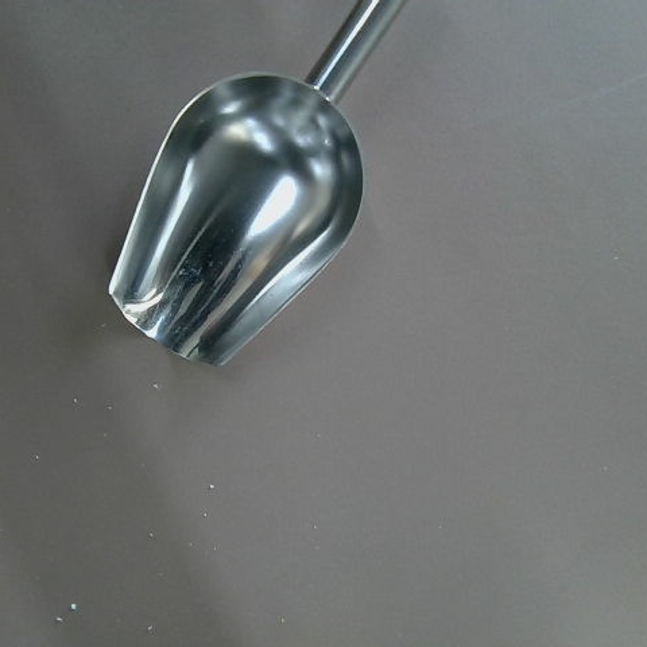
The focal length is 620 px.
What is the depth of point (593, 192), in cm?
33.2
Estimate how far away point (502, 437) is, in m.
0.343
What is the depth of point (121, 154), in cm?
32.5
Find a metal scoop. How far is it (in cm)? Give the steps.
Position in the image: (250, 202)
Edge pixels: (169, 132), (358, 203)
Size in the image = √((358 − 169)² + (203 − 132)²) = 202 px
Real size ≈ 9.4 cm
Depth = focal length × real size ÷ size in the image = 620 × 9.4 ÷ 202 = 28.9 cm
